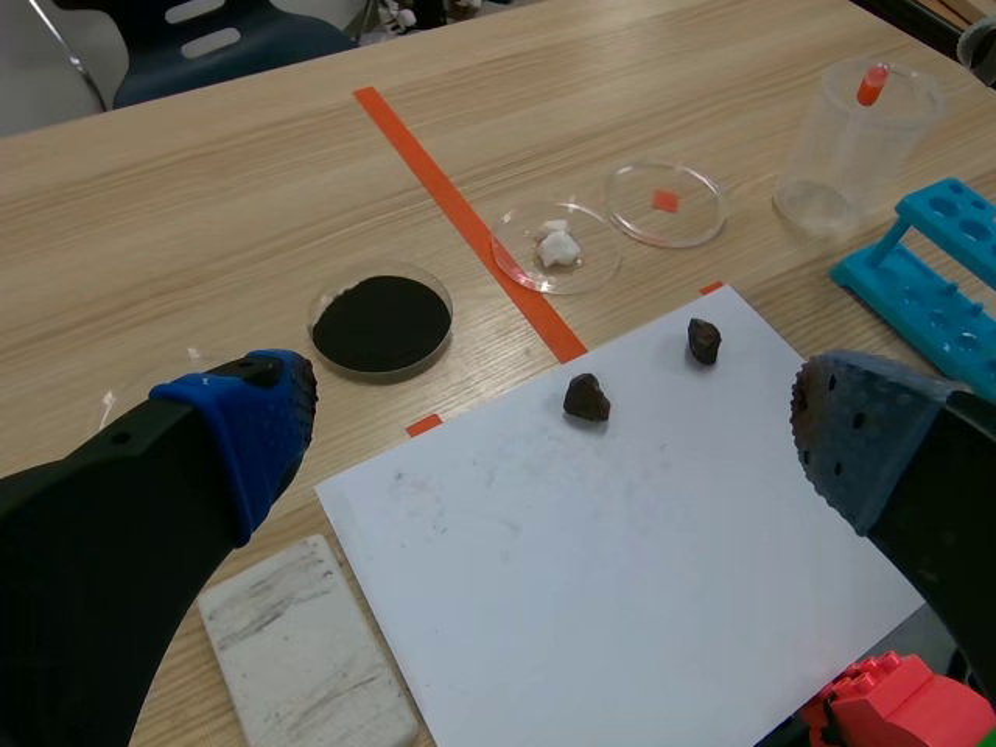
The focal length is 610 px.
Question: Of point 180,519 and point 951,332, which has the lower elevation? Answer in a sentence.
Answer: Point 951,332 is lower.

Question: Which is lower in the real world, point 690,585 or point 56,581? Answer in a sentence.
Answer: Point 690,585 is lower.

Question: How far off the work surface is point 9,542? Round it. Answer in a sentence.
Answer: It's 24 cm up.

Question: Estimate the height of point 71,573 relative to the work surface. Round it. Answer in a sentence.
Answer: It's 24 cm up.

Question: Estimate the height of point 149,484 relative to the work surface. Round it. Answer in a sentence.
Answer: It's 23 cm up.

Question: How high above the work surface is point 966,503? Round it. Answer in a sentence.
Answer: Its height is 24 cm.

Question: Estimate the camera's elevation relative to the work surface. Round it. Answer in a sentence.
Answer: It's 30 cm up.

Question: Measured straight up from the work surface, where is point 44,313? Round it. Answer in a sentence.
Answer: Its height is 0 cm.

